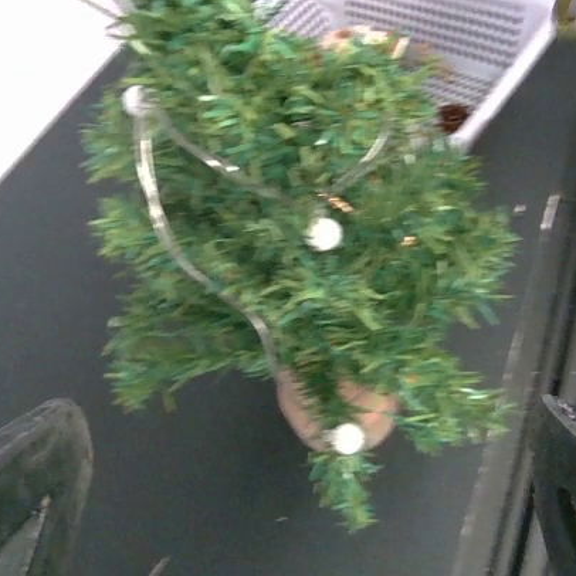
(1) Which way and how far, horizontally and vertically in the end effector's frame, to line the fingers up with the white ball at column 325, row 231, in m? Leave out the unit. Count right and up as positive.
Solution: 0.004, -0.034
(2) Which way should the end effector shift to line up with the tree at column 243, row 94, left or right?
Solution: left
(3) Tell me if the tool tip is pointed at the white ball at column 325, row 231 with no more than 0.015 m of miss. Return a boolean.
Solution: False
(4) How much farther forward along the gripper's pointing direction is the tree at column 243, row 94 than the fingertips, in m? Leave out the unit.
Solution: 0.138
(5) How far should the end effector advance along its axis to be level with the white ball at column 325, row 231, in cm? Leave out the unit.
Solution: 15.6
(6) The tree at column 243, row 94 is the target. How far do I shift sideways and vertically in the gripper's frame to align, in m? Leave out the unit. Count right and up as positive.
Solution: -0.027, 0.030
